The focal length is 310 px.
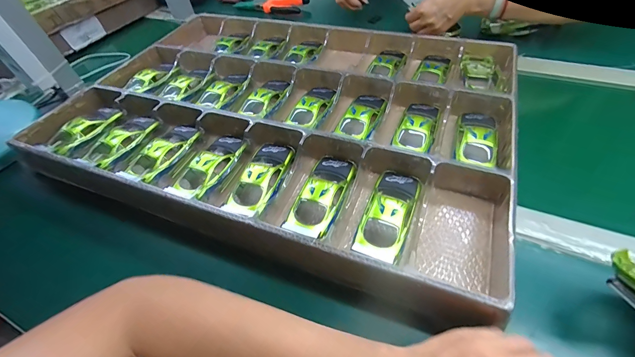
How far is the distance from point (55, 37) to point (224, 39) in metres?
0.388

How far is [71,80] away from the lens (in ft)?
1.998

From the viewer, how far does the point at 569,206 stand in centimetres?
43.3

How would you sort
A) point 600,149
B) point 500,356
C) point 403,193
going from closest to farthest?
point 500,356, point 403,193, point 600,149

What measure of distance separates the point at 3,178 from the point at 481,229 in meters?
0.692

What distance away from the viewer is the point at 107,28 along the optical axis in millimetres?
780

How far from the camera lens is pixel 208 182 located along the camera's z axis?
0.383 metres

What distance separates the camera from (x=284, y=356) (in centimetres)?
23.5

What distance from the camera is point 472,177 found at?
1.155ft

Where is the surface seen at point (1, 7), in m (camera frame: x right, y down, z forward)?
(-0.508, -0.275, 0.503)

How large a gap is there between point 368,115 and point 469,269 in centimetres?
23.4

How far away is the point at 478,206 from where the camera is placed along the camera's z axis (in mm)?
360

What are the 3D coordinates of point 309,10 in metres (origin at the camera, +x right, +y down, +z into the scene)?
(-0.019, -0.424, 0.778)

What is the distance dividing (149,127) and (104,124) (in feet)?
0.281

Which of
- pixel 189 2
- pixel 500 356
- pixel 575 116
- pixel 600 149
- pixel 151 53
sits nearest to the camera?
pixel 500 356

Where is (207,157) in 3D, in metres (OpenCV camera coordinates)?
(-0.142, -0.027, 0.400)

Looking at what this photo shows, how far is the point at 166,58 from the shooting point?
650mm

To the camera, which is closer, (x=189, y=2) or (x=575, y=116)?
(x=575, y=116)

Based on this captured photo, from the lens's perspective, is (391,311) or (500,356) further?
(391,311)

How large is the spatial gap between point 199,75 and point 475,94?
458mm

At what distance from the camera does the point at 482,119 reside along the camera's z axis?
0.425 meters

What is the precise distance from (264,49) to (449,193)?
445 millimetres

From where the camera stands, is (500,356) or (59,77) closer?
(500,356)
